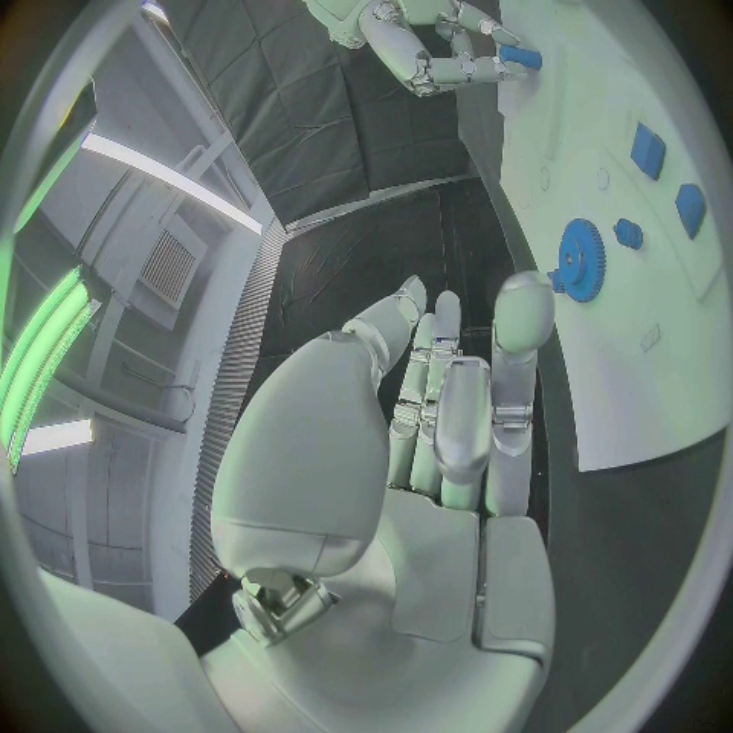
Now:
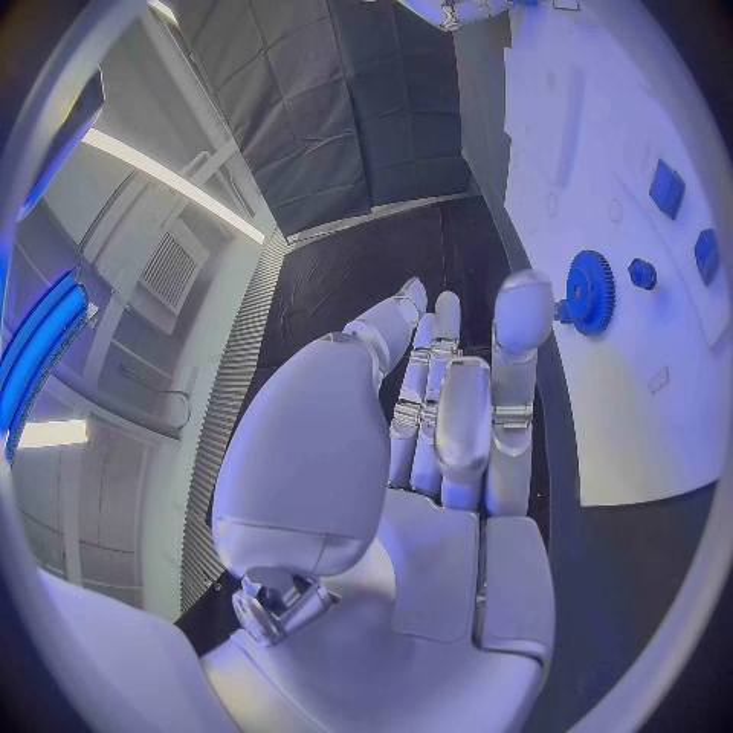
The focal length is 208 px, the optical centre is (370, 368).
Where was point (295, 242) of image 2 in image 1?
[294, 230]
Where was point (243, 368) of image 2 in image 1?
[245, 359]
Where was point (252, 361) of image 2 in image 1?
[254, 350]
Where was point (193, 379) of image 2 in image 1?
[196, 372]
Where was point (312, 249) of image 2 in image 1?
[310, 237]
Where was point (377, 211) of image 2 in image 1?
[375, 196]
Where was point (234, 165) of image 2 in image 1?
[229, 157]
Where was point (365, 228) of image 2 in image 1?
[364, 213]
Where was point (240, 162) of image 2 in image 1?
[236, 153]
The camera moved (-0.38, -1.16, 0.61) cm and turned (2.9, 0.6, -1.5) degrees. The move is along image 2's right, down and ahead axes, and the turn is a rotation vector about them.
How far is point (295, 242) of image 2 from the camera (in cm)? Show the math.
Match in image 1: (294, 230)
Lens distortion: too large to triangulate
Depth ≈ 137.1 cm
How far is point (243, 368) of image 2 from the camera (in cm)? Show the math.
Match in image 1: (245, 359)
Lens distortion: too large to triangulate
Depth ≈ 106.2 cm
